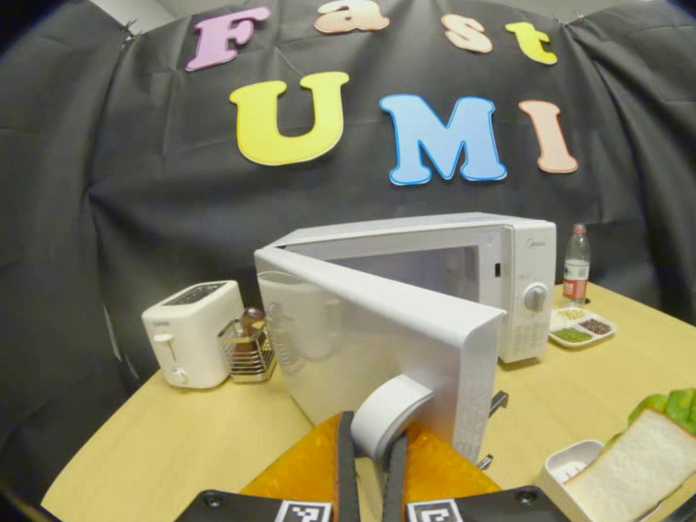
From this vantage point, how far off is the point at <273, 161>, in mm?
786mm.
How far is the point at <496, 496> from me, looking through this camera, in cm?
5.8cm.
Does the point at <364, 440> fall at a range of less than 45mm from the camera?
No.
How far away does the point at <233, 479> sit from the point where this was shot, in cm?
26.9cm.
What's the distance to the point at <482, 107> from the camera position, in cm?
79.9cm.
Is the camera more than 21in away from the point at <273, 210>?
Yes.
